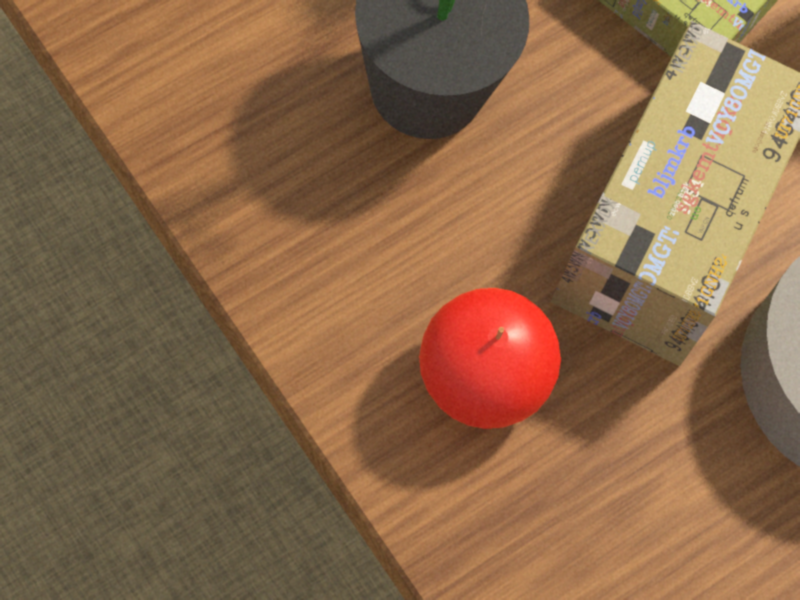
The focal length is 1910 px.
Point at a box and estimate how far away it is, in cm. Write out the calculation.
Location: (685, 196)
Edges: (618, 335), (759, 53)
Apparent span = √((759 − 618)² + (335 − 53)²) = 315 px
Real span ≈ 14.8 cm
Depth = focal length × real span ÷ apparent span = 1910 × 14.8 ÷ 315 = 89.7 cm
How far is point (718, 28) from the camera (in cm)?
94.5
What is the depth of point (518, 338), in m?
0.854
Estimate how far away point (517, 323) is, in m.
0.857
